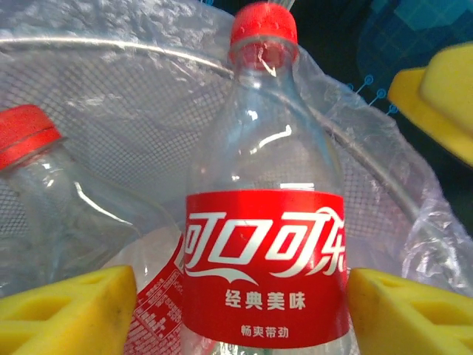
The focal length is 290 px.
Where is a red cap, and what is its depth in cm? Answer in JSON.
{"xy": [260, 18], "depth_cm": 10.5}
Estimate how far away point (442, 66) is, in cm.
8.5
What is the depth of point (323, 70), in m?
0.622
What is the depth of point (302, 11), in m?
0.621
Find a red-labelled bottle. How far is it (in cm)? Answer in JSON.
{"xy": [264, 259], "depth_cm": 8.2}
